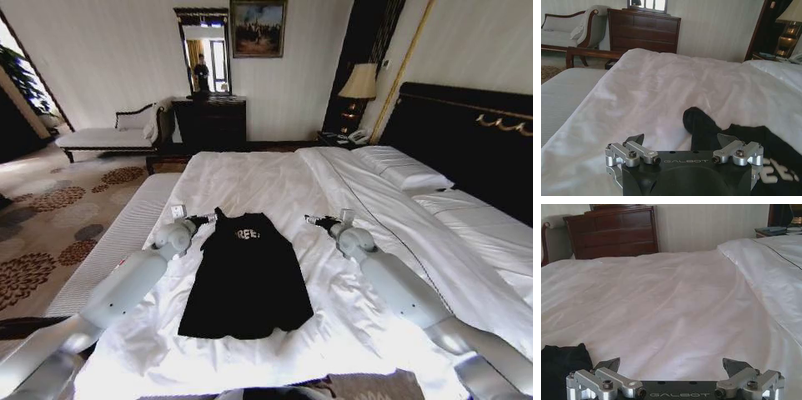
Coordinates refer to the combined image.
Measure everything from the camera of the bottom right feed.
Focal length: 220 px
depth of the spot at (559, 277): 1092 millimeters.
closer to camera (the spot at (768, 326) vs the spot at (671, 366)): The spot at (671, 366).
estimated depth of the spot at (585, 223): 2752 millimeters.
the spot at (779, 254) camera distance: 900 millimeters.
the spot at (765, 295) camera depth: 685 millimeters.
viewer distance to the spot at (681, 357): 460 millimeters.
